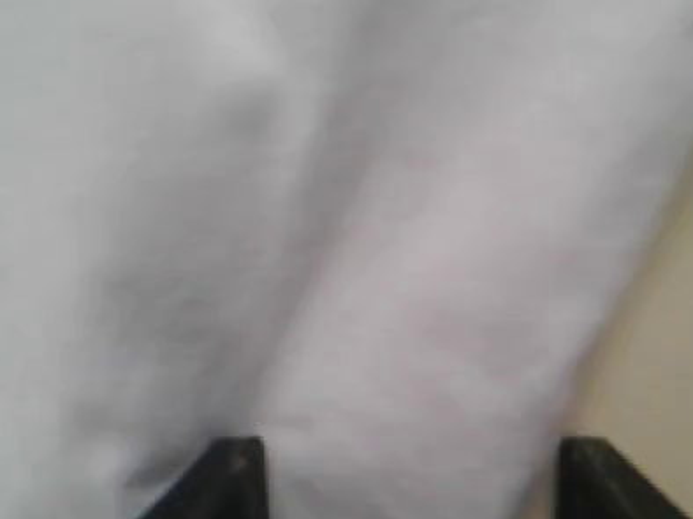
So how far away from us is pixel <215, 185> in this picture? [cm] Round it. 10 cm or so.
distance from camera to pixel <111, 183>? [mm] 98 mm from the camera.
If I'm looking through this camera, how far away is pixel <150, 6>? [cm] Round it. That's 9 cm.
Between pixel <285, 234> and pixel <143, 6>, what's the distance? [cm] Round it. Around 3 cm.
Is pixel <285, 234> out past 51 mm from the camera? Yep
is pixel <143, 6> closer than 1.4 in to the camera Nope
